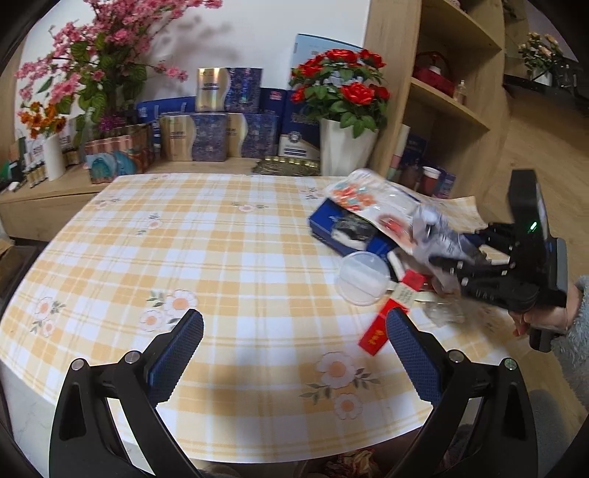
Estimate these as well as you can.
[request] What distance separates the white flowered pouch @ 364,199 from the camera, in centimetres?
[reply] 30 cm from the camera.
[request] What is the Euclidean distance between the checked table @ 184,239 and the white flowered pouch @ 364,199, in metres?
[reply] About 0.26 m.
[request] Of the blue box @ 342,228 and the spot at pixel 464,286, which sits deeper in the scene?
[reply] Probably the blue box @ 342,228.
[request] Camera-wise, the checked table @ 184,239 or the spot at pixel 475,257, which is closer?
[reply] It looks like the spot at pixel 475,257 is nearer.
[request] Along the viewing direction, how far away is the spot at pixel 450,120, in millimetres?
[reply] 688 mm or so.
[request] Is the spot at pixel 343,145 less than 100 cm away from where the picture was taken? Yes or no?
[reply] Yes
